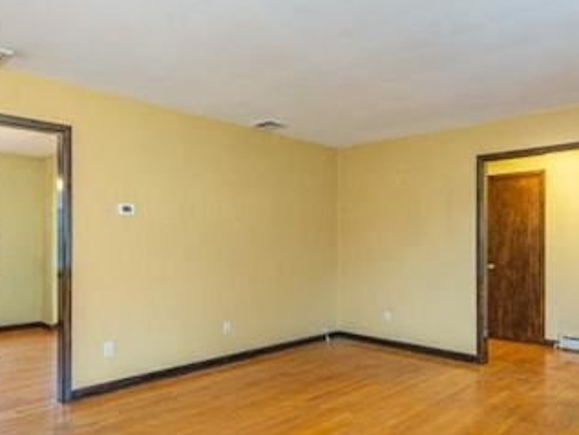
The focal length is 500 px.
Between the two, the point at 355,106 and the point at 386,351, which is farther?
the point at 386,351

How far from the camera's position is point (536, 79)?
12.1 feet

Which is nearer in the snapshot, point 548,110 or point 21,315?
point 548,110

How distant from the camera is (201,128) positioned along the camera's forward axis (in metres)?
4.89

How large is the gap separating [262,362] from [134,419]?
1808mm

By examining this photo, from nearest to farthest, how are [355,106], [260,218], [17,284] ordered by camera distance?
[355,106] < [260,218] < [17,284]

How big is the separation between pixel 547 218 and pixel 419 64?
3.47 m

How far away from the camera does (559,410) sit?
3.61 meters

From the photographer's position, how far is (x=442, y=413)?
355cm

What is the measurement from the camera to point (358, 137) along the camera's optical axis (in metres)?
5.82

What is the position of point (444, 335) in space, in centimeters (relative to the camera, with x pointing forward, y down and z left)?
(527, 128, -168)

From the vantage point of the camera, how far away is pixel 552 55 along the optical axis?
3220mm

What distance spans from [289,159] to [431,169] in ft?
5.28

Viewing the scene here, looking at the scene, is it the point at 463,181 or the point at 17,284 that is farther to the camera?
the point at 17,284

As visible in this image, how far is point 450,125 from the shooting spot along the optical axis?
5.17 m

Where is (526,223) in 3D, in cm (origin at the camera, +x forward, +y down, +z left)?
(604, 9, -292)

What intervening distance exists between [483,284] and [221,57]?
3403 millimetres

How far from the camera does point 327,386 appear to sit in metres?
4.23

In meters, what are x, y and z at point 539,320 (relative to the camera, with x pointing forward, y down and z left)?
(5.88, 1.26, -3.02)

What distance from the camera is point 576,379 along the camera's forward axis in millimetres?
4425

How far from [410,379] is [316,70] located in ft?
9.25

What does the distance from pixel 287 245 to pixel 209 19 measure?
3331 mm

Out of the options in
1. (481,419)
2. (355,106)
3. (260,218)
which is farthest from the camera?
(260,218)
